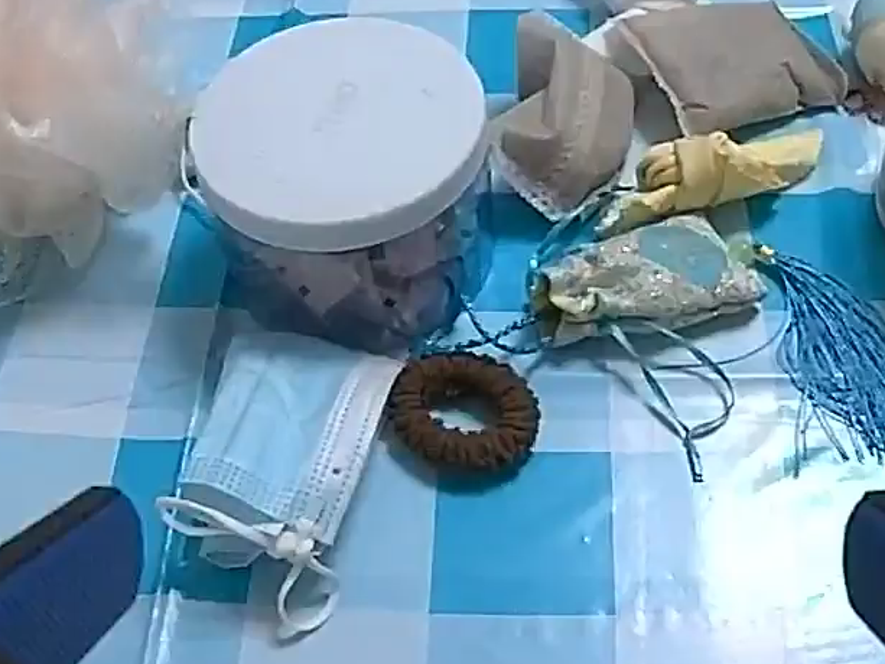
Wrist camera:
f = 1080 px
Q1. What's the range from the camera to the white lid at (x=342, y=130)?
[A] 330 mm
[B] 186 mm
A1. A

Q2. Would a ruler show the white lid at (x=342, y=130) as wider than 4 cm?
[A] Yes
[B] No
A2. A

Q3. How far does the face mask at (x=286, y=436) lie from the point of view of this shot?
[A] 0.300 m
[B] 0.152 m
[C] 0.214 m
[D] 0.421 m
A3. A

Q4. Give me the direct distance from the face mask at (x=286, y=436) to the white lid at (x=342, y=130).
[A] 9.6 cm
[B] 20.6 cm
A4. A

